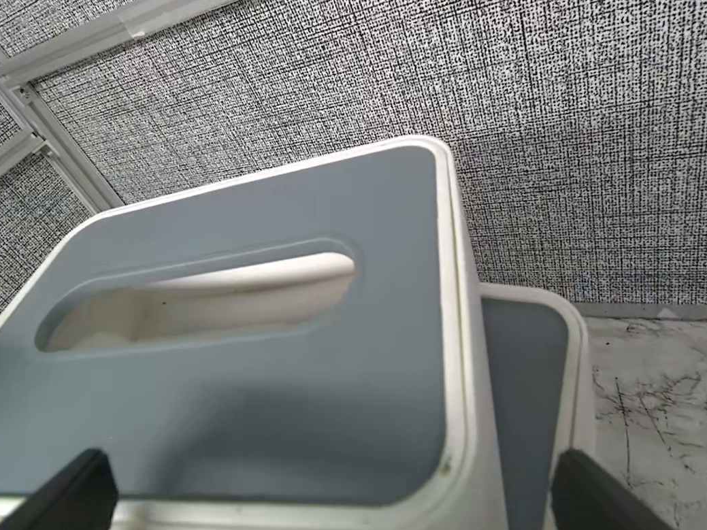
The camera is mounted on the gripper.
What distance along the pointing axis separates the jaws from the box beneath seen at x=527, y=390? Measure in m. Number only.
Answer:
0.047
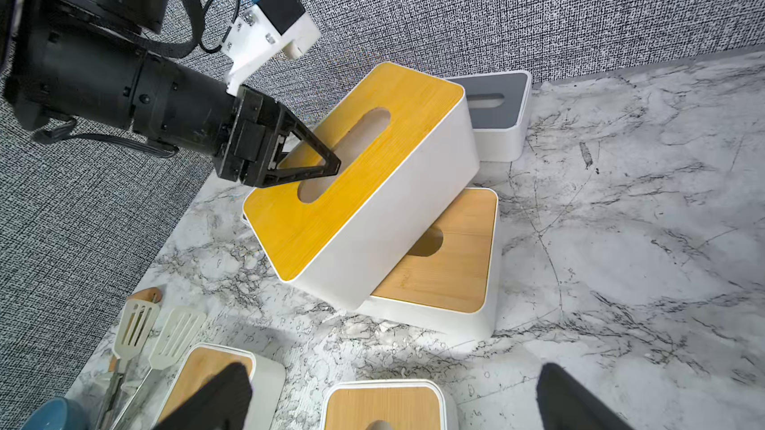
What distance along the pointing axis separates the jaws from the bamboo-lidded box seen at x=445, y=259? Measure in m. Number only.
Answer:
0.185
